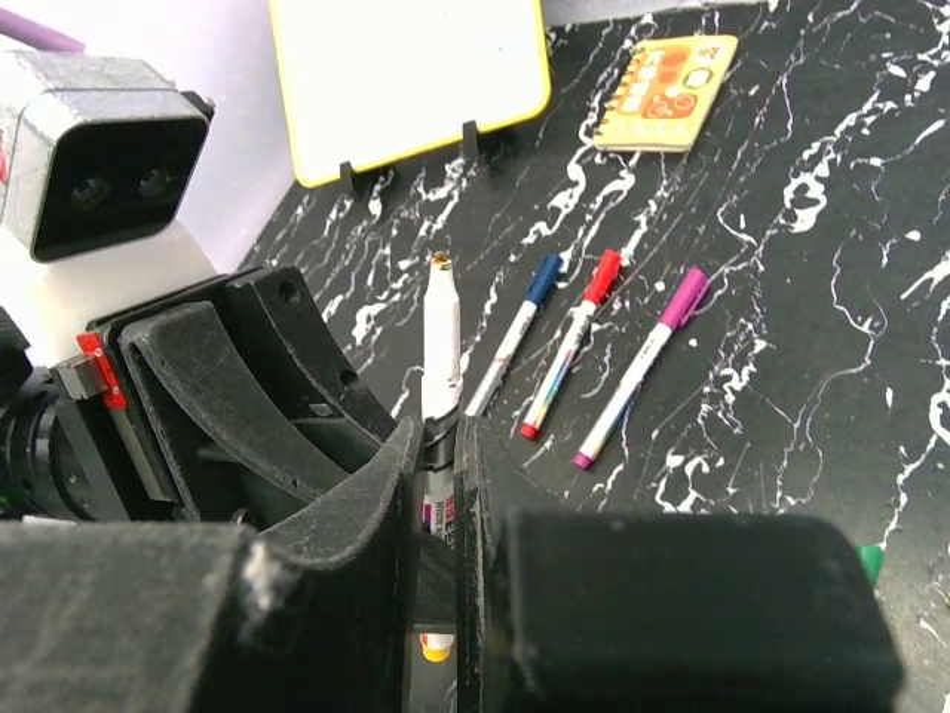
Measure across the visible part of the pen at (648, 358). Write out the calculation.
Real span ≈ 13.9 cm
Edges: (579, 467), (702, 274)
Apparent span = √((702 - 579)² + (467 - 274)²) = 229 px
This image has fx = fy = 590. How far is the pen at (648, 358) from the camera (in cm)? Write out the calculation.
Depth = focal length × real span / apparent span = 590 × 13.9 / 229 = 35.8 cm
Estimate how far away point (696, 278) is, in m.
0.355
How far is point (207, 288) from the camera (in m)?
0.165
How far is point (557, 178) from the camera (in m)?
0.472
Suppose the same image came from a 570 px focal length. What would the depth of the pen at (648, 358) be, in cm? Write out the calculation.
Depth = focal length × real span / apparent span = 570 × 13.9 / 229 = 34.6 cm
